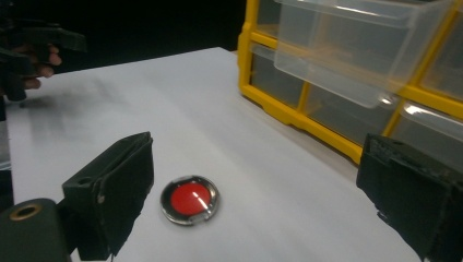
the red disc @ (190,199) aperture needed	1.6 inches
